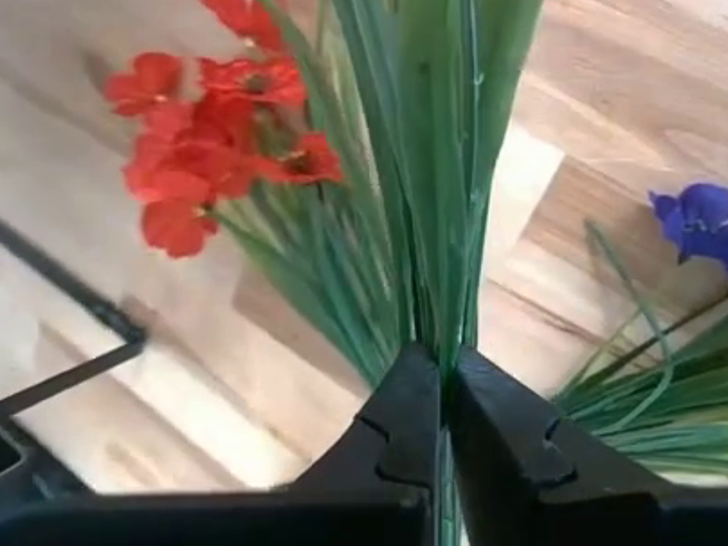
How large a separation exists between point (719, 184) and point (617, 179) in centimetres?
2.9

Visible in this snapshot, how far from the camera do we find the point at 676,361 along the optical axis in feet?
0.595

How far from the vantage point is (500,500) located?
0.070 metres

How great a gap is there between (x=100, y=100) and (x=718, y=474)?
0.293 meters

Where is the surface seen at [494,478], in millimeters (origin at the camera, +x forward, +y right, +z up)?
(71, 16, -25)

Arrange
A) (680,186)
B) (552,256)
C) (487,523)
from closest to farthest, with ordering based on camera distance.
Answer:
(487,523) < (680,186) < (552,256)

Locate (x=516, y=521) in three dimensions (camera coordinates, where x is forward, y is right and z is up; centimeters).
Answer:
(6.4, 1.7, -2.7)

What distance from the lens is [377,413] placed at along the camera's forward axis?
76 millimetres

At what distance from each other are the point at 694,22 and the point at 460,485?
0.145 metres

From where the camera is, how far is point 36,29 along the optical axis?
286 millimetres

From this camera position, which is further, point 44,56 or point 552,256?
point 44,56

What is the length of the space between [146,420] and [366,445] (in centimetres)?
29.1

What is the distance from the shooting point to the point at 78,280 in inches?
12.65

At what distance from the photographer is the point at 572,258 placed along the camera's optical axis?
0.629 ft

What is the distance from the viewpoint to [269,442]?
28.5cm

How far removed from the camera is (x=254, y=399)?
281 millimetres

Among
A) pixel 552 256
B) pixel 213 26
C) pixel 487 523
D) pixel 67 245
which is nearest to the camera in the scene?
pixel 487 523

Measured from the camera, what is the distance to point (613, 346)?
193 mm

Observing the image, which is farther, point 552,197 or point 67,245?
point 67,245

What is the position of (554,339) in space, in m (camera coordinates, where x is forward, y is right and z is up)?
(0.203, 0.067, -0.023)

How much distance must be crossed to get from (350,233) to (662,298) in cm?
10.6

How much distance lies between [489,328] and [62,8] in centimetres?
24.3

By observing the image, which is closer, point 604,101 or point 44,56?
point 604,101
